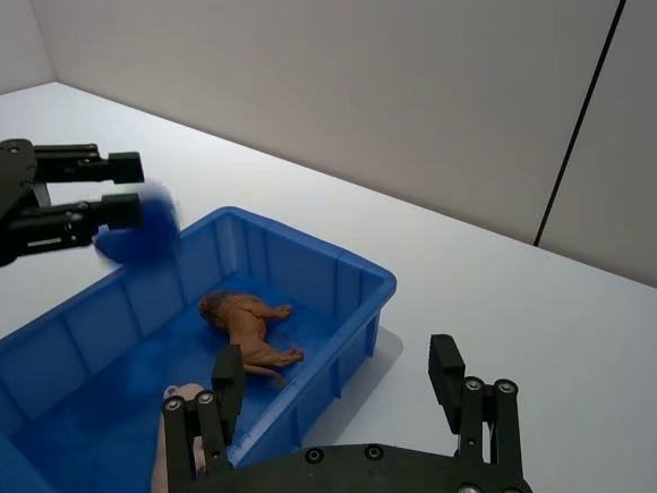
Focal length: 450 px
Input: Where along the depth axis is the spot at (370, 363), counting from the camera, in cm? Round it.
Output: ~36 cm
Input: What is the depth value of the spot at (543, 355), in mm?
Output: ~368 mm
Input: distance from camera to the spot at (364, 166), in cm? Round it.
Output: ~57 cm
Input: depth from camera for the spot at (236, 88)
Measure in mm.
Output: ~631 mm
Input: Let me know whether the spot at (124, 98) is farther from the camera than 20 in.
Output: Yes
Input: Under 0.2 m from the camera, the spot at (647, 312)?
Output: No
